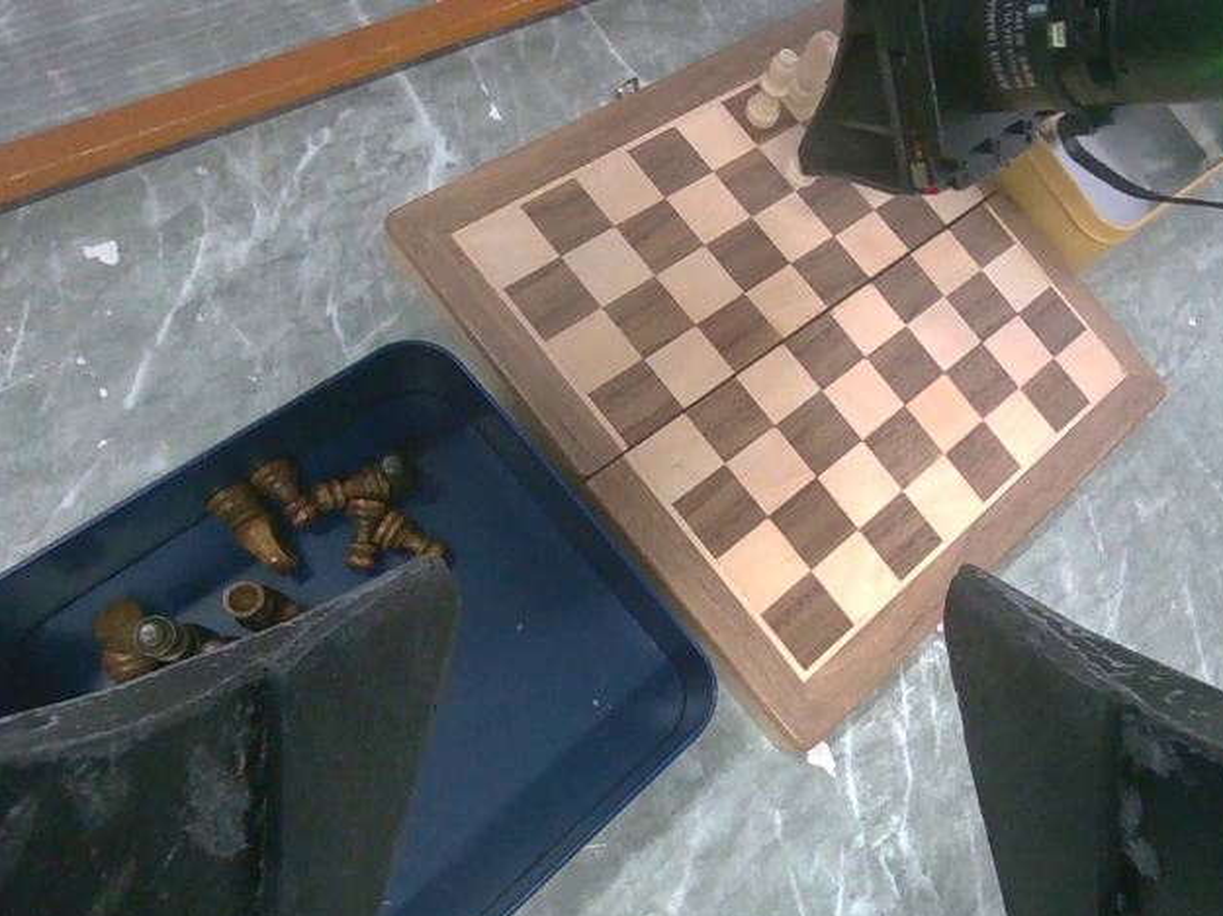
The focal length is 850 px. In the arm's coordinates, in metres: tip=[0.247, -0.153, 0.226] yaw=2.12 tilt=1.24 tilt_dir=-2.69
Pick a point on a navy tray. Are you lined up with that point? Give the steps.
Navy tray: at (550, 648)
Where the gripper would land if lowered vertically: (564, 686)
Error right in the image ≈ -0.006 m
Error up in the image ≈ 0.014 m
Image right, in the arm's axes = (cos(yaw), sin(yaw)) = (cos(2.12), sin(2.12)) = (-0.522, 0.853)
Image up, in the arm's axes = (-sin(yaw), cos(yaw)) = (-0.853, -0.522)
Move = error right × image right + error up × image up = -0.006 × (-0.522, 0.853) + 0.014 × (-0.853, -0.522) = (-0.009, -0.012) m
New position = tip + move = (0.247, -0.153) + (-0.009, -0.012) = (0.238, -0.165) m
Length of the move = √((-0.009)² + (-0.012)²) = 0.015 m
Lined up (within 0.02 m)? 0.015 < 0.02, so yes
